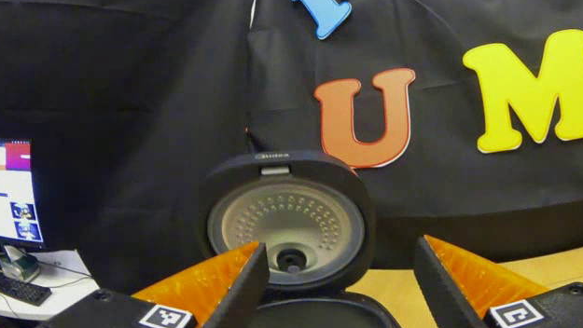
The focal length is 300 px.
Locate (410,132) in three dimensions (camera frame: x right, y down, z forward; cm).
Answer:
(30.1, -8.5, 70.7)

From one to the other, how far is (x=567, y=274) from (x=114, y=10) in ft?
4.761

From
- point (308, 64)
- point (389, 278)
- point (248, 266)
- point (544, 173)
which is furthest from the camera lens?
point (308, 64)

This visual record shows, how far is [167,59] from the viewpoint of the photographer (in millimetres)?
867

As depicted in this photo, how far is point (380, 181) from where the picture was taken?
759 mm

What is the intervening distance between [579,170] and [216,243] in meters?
0.727

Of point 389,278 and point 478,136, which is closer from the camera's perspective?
point 478,136

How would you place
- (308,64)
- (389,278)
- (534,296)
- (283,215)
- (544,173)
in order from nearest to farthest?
1. (534,296)
2. (283,215)
3. (544,173)
4. (389,278)
5. (308,64)

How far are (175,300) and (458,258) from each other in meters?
0.119

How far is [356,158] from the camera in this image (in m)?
0.804

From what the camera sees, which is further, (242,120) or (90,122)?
(242,120)

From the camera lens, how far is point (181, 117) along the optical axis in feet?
2.992

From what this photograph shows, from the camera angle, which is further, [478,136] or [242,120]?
[242,120]

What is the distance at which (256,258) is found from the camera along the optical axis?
0.144m

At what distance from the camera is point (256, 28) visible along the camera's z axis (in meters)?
1.042

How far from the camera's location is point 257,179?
12.67 inches

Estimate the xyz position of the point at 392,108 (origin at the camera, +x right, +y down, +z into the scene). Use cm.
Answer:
(26.6, -16.4, 74.1)

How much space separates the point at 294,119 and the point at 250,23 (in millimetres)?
517

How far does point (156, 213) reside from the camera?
2.814 feet

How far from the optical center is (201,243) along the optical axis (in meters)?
0.364

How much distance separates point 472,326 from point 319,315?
375 millimetres

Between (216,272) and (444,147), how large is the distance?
666 millimetres

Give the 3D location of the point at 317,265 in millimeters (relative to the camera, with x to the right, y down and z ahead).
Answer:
(31, 159, 389)
